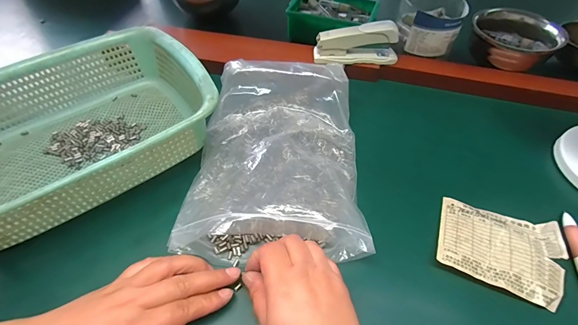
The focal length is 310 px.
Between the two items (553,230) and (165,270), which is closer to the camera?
(165,270)

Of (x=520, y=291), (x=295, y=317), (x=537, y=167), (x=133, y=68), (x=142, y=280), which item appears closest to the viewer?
(x=295, y=317)

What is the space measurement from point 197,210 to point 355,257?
0.160m

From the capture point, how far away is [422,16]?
465 mm

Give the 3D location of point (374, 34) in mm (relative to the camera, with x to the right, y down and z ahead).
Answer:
(124, -185, 452)

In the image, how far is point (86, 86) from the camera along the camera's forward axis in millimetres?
428

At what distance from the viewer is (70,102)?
427 mm

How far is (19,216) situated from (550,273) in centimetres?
48.0

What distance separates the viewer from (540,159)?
0.405 metres

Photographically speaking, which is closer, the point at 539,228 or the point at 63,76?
the point at 539,228

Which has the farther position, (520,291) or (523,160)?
(523,160)

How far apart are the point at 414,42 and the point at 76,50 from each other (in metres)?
0.478

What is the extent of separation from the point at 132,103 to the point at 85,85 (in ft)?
0.209

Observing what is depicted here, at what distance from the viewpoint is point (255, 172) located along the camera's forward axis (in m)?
0.362

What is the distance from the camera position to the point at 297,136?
0.380 metres

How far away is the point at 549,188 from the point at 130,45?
0.568 m

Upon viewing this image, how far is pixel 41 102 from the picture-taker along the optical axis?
407mm

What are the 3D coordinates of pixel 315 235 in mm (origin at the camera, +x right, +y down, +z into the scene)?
(27, 73, 316)

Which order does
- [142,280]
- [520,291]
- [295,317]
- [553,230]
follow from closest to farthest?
[295,317], [142,280], [520,291], [553,230]

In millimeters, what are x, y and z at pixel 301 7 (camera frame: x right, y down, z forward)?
(23, -281, 566)

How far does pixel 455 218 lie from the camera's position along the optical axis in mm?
331

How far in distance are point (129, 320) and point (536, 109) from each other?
1.792ft

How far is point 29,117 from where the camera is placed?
0.405 metres
